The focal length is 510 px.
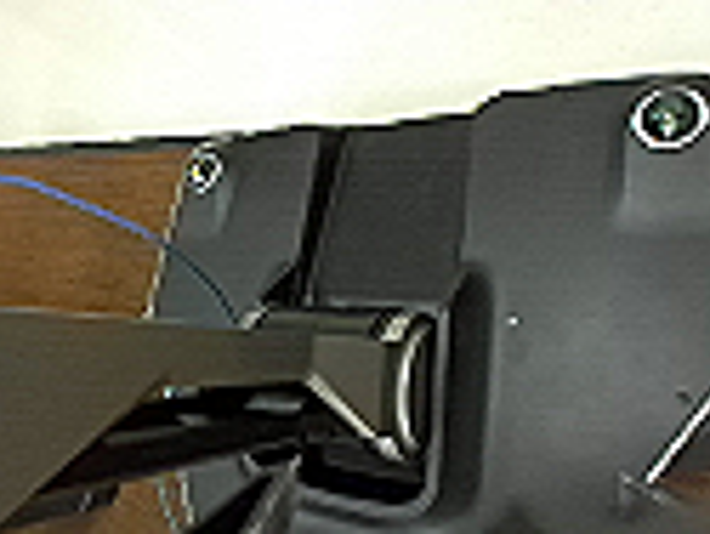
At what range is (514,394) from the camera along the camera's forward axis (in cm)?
42.9

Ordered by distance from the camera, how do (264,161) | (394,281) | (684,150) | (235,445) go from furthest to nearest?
(264,161), (394,281), (684,150), (235,445)

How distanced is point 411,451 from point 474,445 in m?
0.059

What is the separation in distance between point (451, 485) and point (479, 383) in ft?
0.291

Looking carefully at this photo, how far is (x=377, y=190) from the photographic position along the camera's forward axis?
59.8cm

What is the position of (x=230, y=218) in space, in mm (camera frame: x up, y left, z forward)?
(61, 155, 651)

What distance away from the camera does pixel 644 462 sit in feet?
1.236

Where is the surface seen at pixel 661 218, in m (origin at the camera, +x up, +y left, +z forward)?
(0.040, -0.252, 0.409)

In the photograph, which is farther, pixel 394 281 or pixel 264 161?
pixel 264 161

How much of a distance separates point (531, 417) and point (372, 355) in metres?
0.149

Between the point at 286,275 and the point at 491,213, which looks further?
the point at 286,275

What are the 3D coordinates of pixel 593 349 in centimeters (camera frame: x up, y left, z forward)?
(-6.8, -19.6, 41.2)

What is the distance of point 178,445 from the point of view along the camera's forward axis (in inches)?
10.57

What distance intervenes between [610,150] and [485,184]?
0.365 feet

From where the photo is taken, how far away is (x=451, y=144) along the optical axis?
563 mm

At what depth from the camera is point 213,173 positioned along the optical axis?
674 mm

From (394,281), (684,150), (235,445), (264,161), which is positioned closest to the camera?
(235,445)

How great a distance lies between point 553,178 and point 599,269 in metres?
0.092

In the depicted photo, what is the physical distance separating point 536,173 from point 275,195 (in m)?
0.307

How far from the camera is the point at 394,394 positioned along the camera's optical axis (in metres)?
0.400

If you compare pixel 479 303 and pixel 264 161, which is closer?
pixel 479 303

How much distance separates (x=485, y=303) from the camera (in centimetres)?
45.5

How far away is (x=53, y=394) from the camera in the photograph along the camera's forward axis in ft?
0.639
